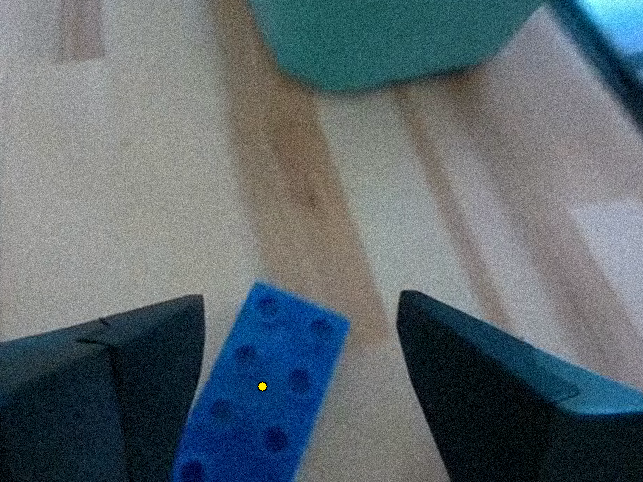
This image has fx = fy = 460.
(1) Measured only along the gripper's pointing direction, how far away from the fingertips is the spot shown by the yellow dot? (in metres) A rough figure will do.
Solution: 0.01
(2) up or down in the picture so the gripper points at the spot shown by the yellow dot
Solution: down
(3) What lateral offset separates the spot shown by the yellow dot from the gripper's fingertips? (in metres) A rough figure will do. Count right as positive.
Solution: -0.01
